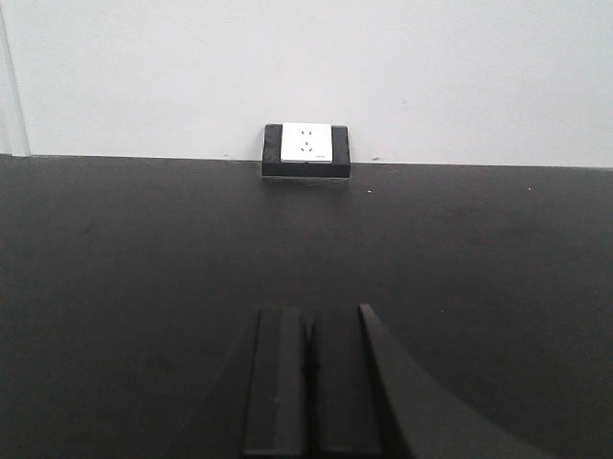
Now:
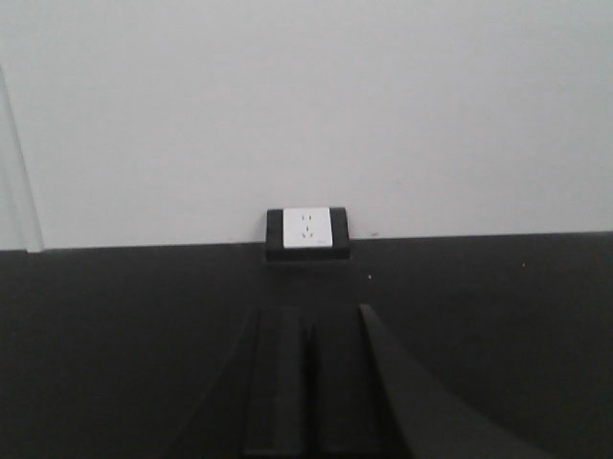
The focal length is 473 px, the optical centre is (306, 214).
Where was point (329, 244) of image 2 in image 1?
[329, 159]
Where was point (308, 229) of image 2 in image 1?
[308, 143]
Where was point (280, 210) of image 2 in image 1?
[279, 125]
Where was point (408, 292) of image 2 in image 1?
[409, 204]
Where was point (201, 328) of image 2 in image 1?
[192, 221]
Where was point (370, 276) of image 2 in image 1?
[369, 191]
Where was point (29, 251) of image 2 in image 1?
[13, 155]
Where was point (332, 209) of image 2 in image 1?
[334, 128]
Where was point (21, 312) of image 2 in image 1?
[2, 200]
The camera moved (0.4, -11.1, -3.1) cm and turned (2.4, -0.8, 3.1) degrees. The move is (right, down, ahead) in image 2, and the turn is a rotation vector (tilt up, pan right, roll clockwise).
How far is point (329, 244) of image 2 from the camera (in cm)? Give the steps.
Same point in image 1: (329, 159)
Lens distortion: small
With the camera's turn undone = (329, 159) rotated by (-2.4, 0.8, -3.1) degrees = (333, 178)
Parallax in y = 178 - 244 = -66 px
Pixels from centre = 178 - 214 = -36 px
Depth = (focal length * move down - pixels from centre * move ahead) / parallax = (473 * (-11.1) - (-36) * (-3.1)) / (-66) = (-5250.3 - 111.6) / (-66) = -5361.9 / (-66) = 81.2 cm
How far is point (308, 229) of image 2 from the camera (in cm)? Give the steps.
Same point in image 1: (308, 143)
Lens distortion: small
With the camera's turn undone = (308, 143) rotated by (-2.4, 0.8, -3.1) degrees = (311, 163)
Parallax in y = 163 - 229 = -66 px
Pixels from centre = 163 - 214 = -51 px
Depth = (focal length * move down - pixels from centre * move ahead) / parallax = (473 * (-11.1) - (-51) * (-3.1)) / (-66) = (-5250.3 - 158.1) / (-66) = -5408.4 / (-66) = 81.9 cm
